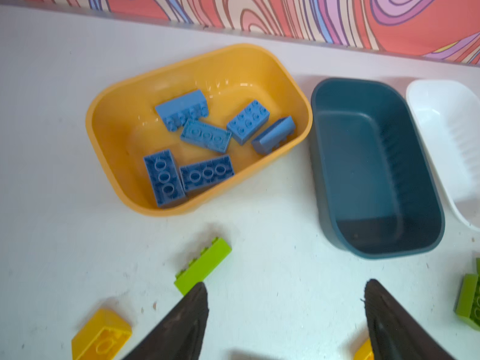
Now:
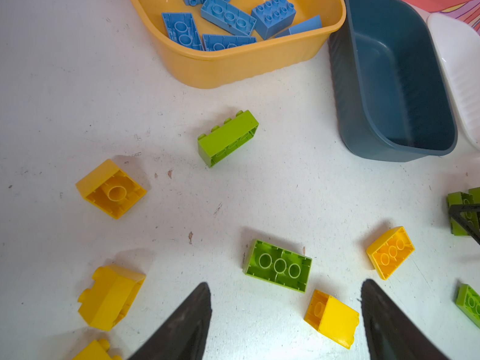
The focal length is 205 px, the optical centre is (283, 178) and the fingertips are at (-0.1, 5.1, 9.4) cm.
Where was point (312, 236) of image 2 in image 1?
[294, 349]
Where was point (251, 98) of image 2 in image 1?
[229, 209]
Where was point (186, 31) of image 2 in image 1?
[168, 180]
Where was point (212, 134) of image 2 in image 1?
[189, 270]
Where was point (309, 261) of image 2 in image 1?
out of view
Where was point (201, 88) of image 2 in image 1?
[182, 214]
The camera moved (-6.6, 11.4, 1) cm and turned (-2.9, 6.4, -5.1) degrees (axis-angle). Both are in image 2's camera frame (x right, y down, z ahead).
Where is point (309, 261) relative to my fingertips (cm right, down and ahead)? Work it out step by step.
In image 1: out of view, so can't triangulate
Estimated depth ≈ 21.4 cm
Right of the camera ≈ 2.7 cm
Down from the camera ≈ 8.1 cm
Offset = (right, down, depth) − fingertips = (2.7, 8.1, 21.4) − (-0.1, 5.1, 9.4) = (2.8, 3.0, 12.0) cm
Between the fingers? no
